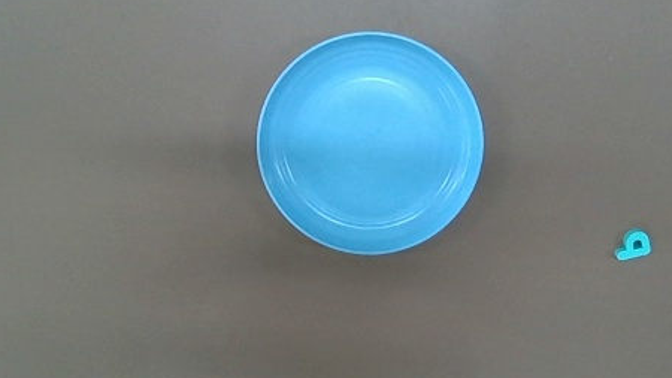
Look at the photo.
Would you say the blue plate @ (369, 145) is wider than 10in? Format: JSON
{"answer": false}
